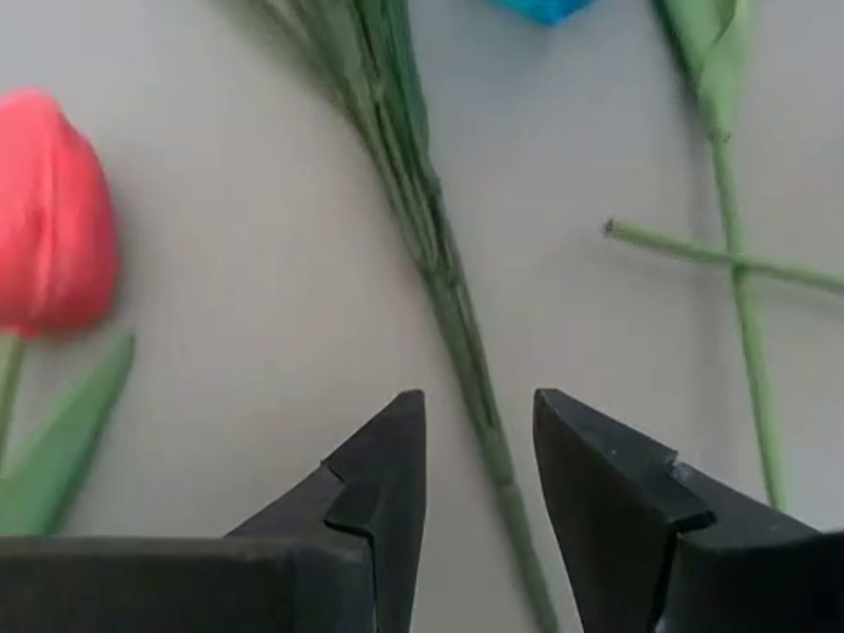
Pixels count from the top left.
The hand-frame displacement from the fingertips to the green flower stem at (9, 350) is 9 centimetres left, 1 centimetre up and 1 centimetre forward.
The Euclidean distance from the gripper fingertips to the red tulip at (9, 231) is 9 centimetres.
